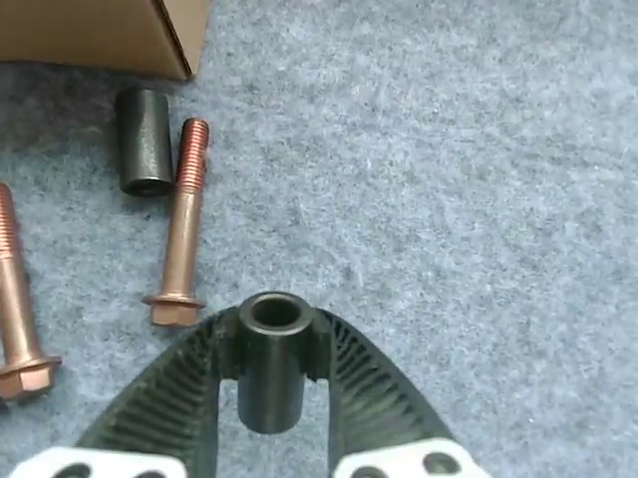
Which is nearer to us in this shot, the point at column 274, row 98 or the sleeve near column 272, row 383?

sleeve near column 272, row 383

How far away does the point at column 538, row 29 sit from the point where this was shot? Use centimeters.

18.3

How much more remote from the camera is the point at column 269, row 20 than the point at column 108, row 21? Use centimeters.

4.3

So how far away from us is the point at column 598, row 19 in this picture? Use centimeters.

18.5

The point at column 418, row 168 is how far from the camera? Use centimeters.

17.1

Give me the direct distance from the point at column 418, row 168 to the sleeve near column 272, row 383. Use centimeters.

9.8

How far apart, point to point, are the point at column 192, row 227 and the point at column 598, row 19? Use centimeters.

18.2

